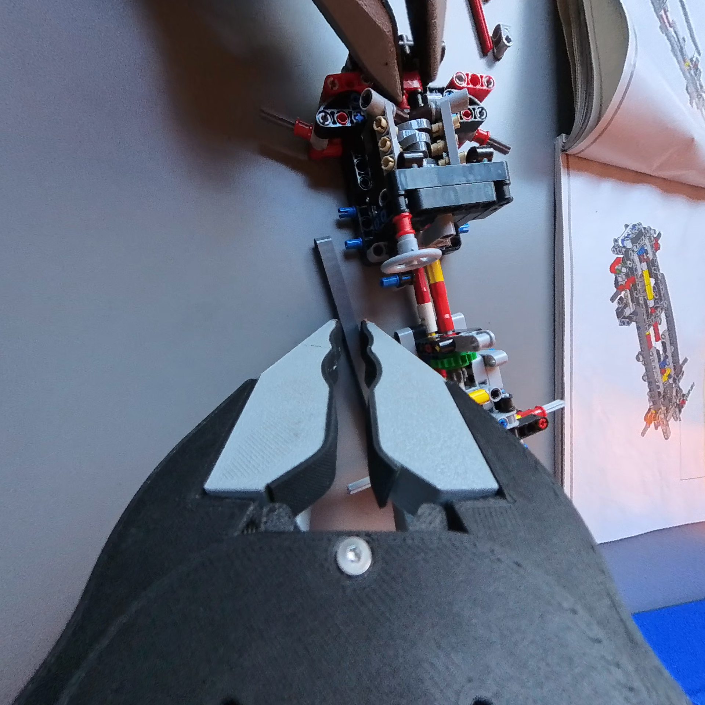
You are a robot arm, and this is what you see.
Q: I'd like to know which is nearer the camera: the surface at [20, 426] or the surface at [221, 446].
A: surface at [221, 446]
Q: How far is the surface at [556, 188] from where the picture was taken? (in centimetres)
A: 19.5
Q: I'd like to know which is nearer the camera: the long grey beam at pixel [332, 274] or the surface at [488, 269].
A: long grey beam at pixel [332, 274]
Q: The surface at [439, 189] — depth? (in centimetres)
A: 11.6
Q: What's the distance to the surface at [525, 57] from the camera position? (in centimetres)
A: 19.0
Q: What is the distance between the camera and the surface at [634, 463]? (in centimetres)
A: 21.1
